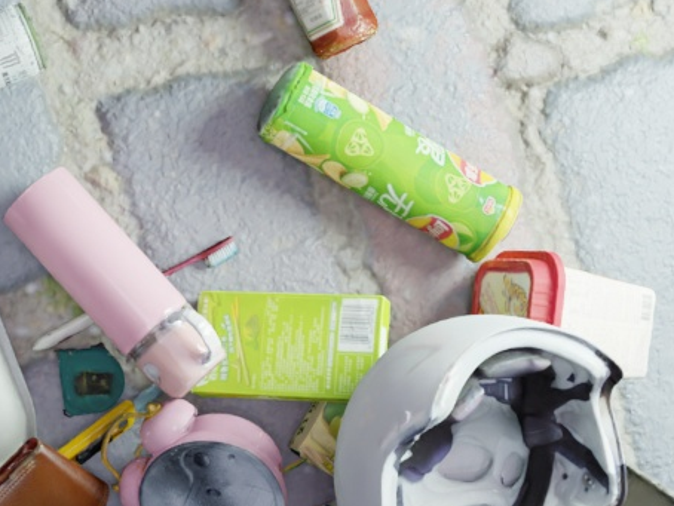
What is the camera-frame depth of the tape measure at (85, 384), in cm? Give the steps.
Edge pixels: (87, 347), (97, 414)
Physical size across the view ≈ 5.5 cm
Size in pixels = √((97 - 87)² + (414 - 347)²) = 68 px
Focal length ≈ 1360 px
Depth = focal length · physical size / size in pixels = 1360 · 5.5 / 68 = 110.0 cm
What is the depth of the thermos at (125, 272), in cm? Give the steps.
Edge pixels: (26, 189), (202, 381)
Physical size across the view ≈ 20.3 cm
Size in pixels = √((202 - 26)² + (381 - 189)²) = 260 px
Depth = focal length · physical size / size in pixels = 1360 · 20.3 / 260 = 106.2 cm
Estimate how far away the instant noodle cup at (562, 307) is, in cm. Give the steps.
Edge pixels: (476, 273), (652, 338)
Physical size across the view ≈ 15.6 cm
Size in pixels = √((652 - 476)² + (338 - 273)²) = 188 px
Depth = focal length · physical size / size in pixels = 1360 · 15.6 / 188 = 112.9 cm
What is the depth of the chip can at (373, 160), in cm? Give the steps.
Edge pixels: (269, 90), (505, 236)
Physical size across the view ≈ 22.6 cm
Size in pixels = √((505 - 269)² + (236 - 90)²) = 278 px
Depth = focal length · physical size / size in pixels = 1360 · 22.6 / 278 = 110.6 cm
